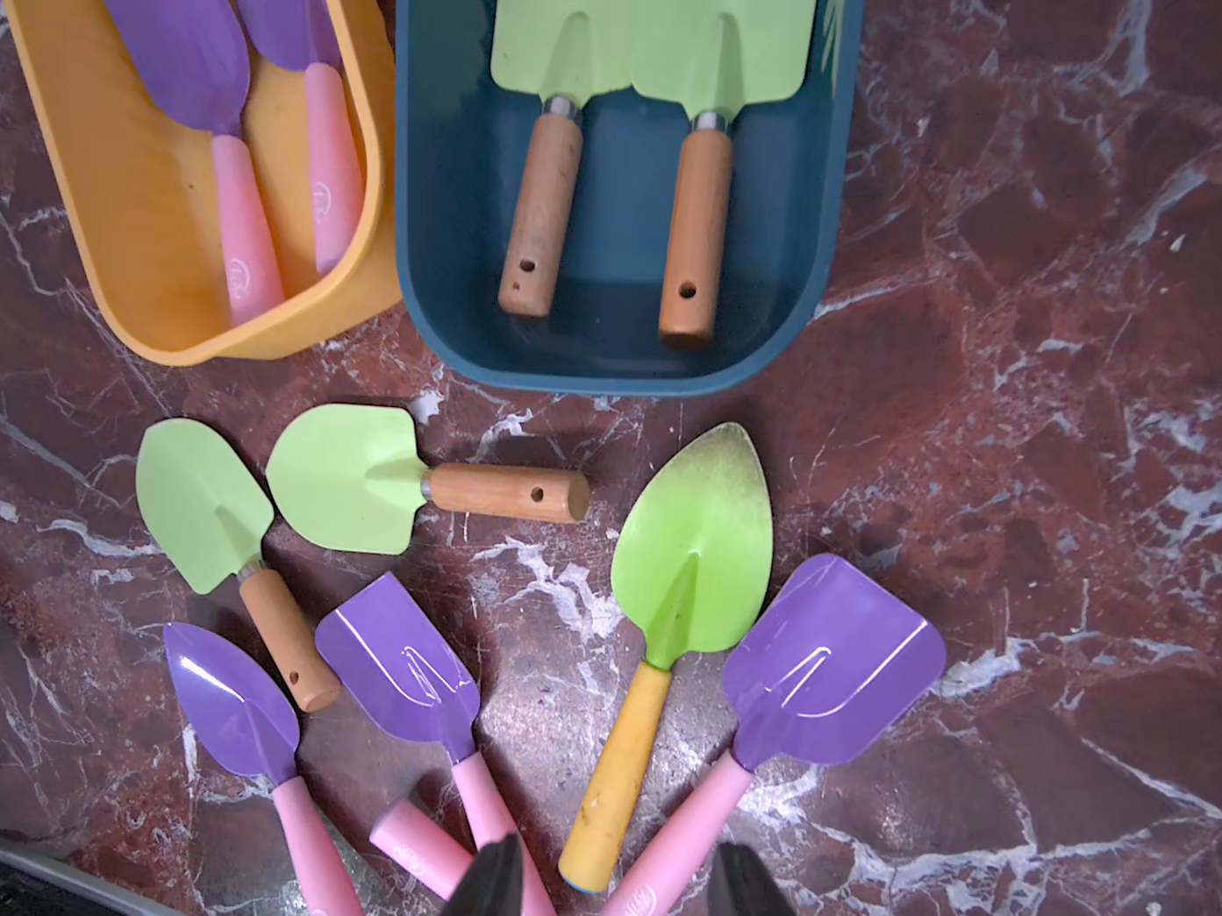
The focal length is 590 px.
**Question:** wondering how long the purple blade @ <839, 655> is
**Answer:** 9.7 cm

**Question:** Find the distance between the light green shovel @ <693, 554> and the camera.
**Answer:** 28.1 cm

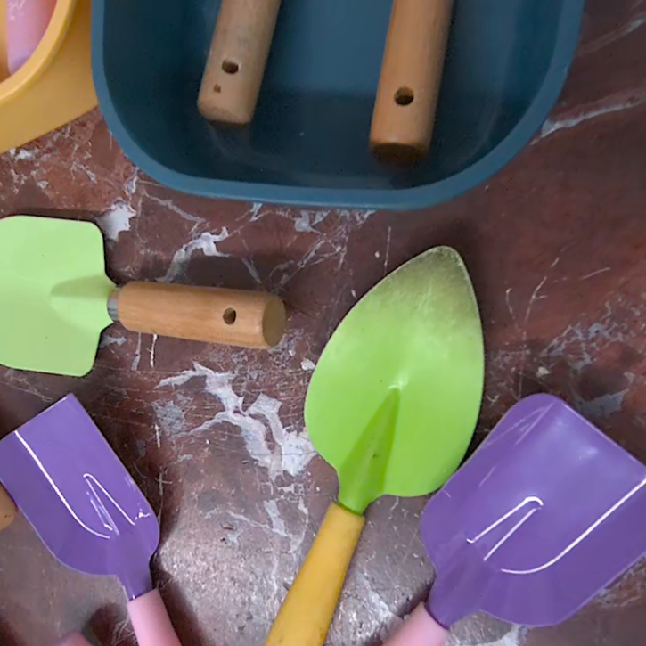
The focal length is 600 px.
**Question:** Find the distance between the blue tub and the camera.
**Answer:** 26.5 cm

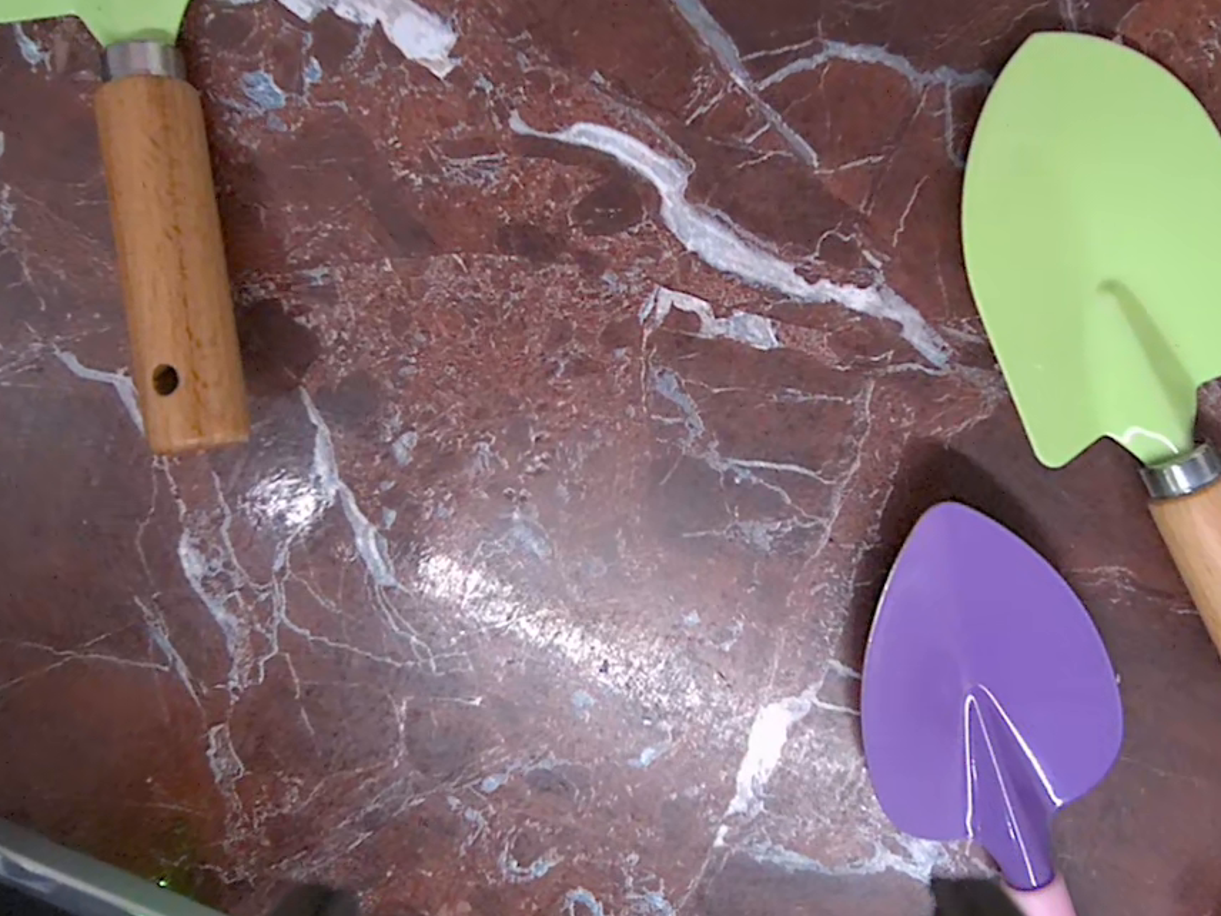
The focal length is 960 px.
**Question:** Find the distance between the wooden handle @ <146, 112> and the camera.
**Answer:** 21.5 cm

